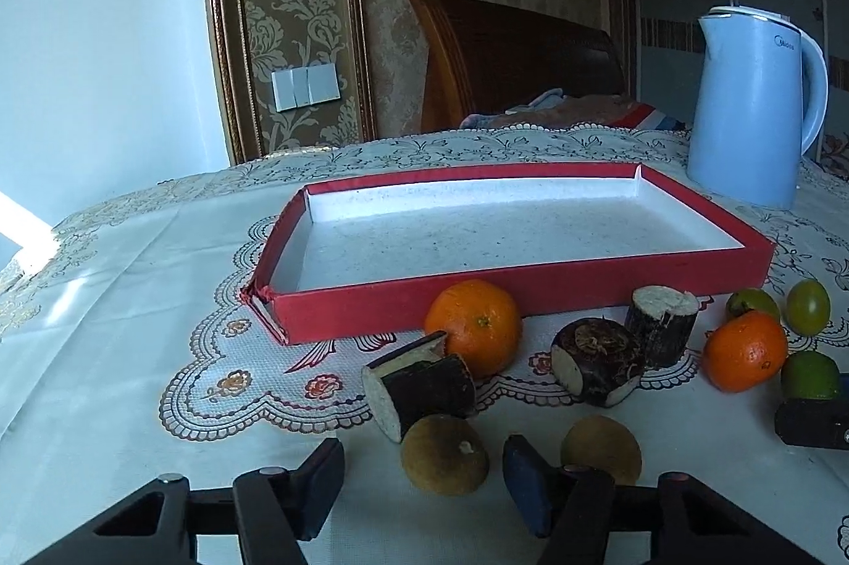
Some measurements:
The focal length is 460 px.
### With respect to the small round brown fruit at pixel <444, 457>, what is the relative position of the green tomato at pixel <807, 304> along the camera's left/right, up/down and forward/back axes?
right: 0.217 m, up: 0.057 m, forward: 0.060 m

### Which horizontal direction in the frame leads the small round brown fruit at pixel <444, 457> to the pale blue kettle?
right

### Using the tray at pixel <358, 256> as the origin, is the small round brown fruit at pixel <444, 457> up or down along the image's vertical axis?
down

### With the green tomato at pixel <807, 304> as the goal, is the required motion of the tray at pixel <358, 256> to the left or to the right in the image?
right

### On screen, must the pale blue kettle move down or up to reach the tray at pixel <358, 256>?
down

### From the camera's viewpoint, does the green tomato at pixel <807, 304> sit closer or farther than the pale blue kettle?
closer

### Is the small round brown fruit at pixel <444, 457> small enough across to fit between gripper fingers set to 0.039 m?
yes

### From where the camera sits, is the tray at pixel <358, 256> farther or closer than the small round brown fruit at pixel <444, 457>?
farther

